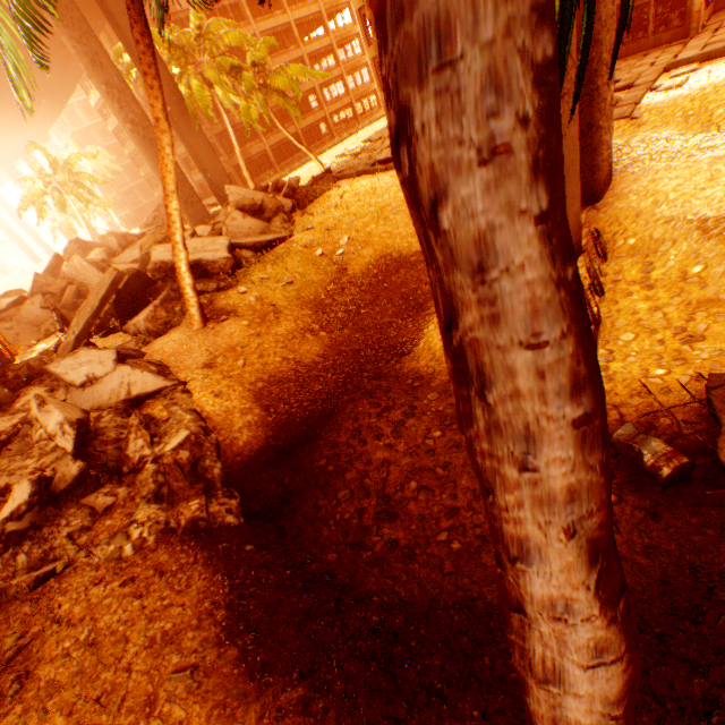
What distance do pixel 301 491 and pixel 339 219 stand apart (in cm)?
1166

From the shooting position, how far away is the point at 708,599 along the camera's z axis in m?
4.34

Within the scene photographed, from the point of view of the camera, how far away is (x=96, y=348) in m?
9.88

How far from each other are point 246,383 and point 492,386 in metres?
9.91

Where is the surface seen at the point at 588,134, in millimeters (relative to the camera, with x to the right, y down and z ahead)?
(6634, -6700, 10641)

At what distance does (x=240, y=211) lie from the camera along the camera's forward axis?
16.8 metres

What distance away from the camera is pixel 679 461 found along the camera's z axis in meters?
5.18

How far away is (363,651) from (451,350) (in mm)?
5774

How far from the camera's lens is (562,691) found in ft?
3.32

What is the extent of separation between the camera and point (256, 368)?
10.5 m

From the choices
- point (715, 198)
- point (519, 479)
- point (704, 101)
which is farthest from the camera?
point (704, 101)

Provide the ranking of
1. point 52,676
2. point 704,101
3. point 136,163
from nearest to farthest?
1. point 52,676
2. point 704,101
3. point 136,163

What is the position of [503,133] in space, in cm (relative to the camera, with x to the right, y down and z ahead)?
(24, -39, 61)

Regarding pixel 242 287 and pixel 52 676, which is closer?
pixel 52 676

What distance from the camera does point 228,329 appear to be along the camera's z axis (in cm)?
1141

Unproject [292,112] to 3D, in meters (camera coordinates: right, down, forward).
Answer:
(-4.14, -14.84, 21.53)

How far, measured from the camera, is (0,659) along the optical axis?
494cm

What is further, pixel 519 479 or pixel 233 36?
pixel 233 36

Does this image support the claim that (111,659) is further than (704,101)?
No

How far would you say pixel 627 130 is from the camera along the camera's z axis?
44.8 ft

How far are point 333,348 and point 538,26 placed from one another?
35.9 ft

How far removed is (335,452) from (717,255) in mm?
10125

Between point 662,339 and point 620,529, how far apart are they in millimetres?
4932
